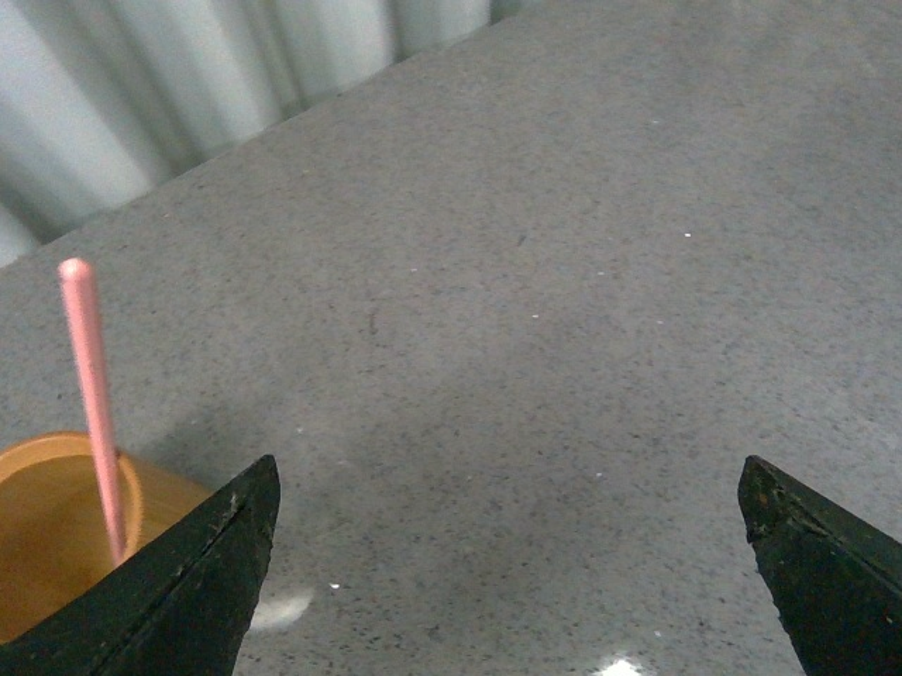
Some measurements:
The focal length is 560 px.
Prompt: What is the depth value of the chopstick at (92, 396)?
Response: About 7.1 inches.

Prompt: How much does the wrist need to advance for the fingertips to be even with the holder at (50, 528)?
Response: 3.8 inches along the approach axis.

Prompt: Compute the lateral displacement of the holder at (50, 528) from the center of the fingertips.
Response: It's 7.4 inches left.

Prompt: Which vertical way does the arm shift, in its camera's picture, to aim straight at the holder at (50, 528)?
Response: Down, toward the holder at (50, 528).

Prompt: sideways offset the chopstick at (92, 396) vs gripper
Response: Roughly 4.9 inches left.

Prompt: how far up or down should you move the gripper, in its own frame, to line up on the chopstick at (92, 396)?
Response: It's 1.4 inches down.

